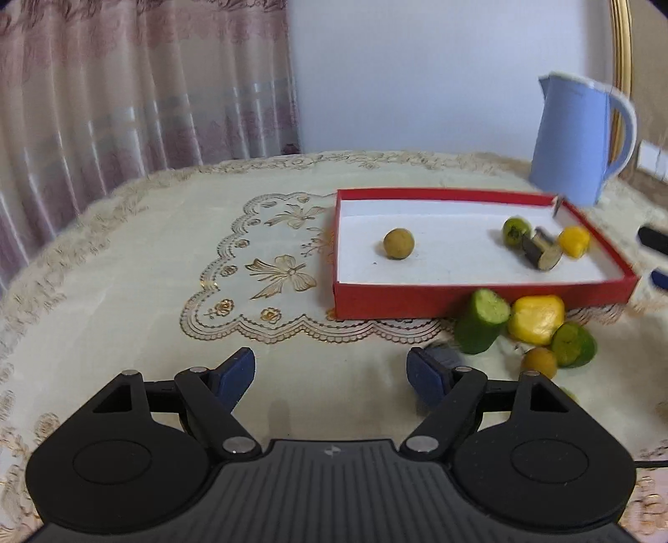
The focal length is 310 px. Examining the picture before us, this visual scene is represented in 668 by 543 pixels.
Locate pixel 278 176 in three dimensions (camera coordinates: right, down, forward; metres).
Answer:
(-0.091, -0.172, 0.508)

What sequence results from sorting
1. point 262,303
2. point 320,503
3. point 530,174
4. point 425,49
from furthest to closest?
point 425,49 > point 530,174 > point 262,303 > point 320,503

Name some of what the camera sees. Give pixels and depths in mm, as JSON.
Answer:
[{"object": "red box", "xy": [459, 298], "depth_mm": 212}, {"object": "small brown fruit", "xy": [540, 363], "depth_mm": 165}, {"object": "embroidered cream tablecloth", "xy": [166, 259], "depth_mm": 323}, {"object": "blue electric kettle", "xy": [573, 139], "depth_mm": 373}, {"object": "round brownish fruit", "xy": [398, 243], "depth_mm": 281}, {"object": "green fruit", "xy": [515, 230], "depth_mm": 287}]

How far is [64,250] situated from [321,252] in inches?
16.80

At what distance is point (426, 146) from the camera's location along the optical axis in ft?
3.734

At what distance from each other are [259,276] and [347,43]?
1158 mm

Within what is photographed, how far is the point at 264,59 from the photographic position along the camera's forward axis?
1022 millimetres

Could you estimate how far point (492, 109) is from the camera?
943 millimetres

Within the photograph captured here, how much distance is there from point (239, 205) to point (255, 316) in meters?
0.238

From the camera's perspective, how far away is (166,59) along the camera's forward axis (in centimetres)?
67.2

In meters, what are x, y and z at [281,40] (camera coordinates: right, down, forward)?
(-0.211, -0.994, 1.020)

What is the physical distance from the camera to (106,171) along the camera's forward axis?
0.677 meters

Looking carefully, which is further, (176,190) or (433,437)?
(176,190)

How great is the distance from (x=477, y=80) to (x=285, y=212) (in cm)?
101.6

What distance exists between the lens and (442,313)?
0.224m

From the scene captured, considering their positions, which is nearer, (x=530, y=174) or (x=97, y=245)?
(x=97, y=245)

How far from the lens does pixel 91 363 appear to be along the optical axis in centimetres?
20.1

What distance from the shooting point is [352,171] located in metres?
0.511
